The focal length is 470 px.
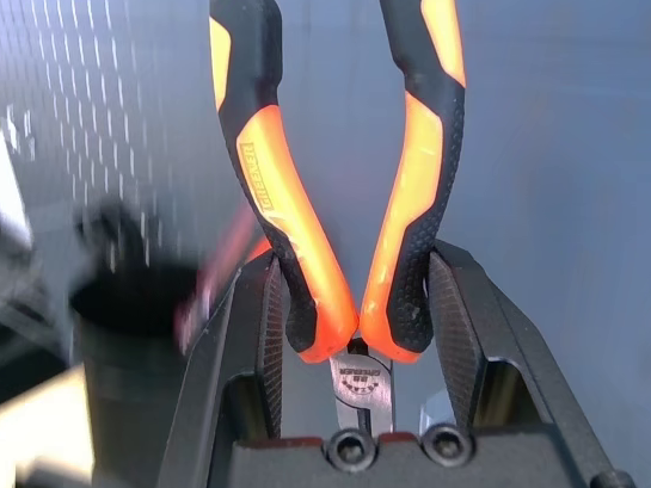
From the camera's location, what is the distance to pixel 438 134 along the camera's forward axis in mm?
100

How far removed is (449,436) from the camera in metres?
0.064

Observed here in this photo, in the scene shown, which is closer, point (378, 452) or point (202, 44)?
point (378, 452)

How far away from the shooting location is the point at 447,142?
10.1cm

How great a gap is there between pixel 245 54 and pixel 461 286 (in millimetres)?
65

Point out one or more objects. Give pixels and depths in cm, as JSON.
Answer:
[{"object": "handles", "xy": [288, 202], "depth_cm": 10.4}]

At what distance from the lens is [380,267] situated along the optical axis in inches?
4.45

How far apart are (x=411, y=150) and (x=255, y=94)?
0.036m

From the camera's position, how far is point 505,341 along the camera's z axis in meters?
0.082

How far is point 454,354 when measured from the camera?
94 mm

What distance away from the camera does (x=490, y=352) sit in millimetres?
81

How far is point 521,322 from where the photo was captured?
0.283 feet

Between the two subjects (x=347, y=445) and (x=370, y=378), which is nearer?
(x=347, y=445)

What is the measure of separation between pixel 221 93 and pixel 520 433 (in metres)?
0.085

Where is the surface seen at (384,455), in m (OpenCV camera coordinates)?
(0.008, 0.028, 0.062)

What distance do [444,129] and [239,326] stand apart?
0.059 metres

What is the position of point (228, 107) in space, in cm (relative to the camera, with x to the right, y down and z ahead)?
(-2.1, -3.0, 10.2)

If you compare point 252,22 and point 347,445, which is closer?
point 347,445
